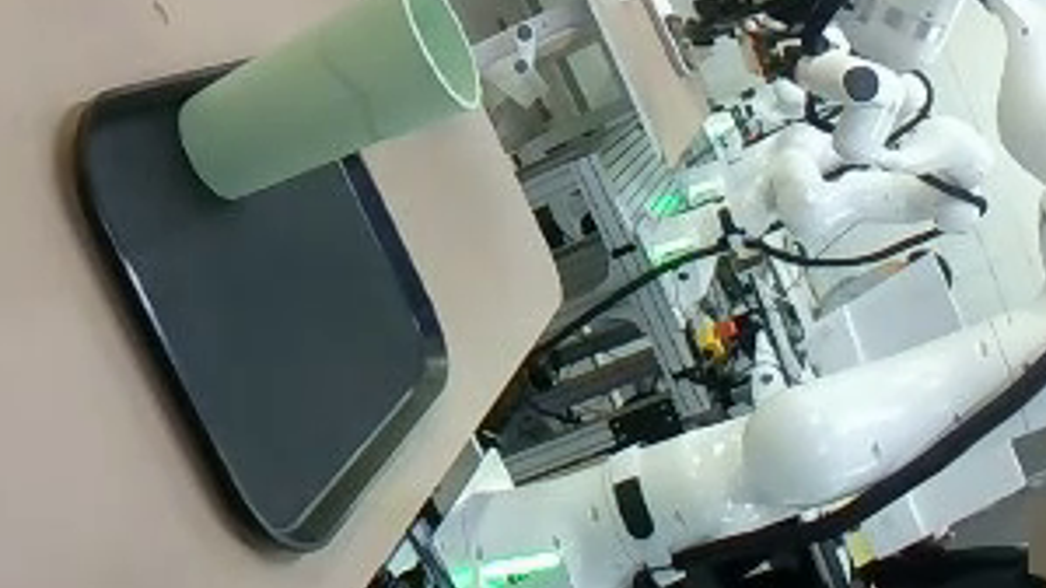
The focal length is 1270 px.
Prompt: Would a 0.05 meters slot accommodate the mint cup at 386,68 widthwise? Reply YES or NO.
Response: NO

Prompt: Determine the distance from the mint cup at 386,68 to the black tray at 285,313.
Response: Estimated: 0.174 meters.

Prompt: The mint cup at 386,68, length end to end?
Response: 0.170 meters.

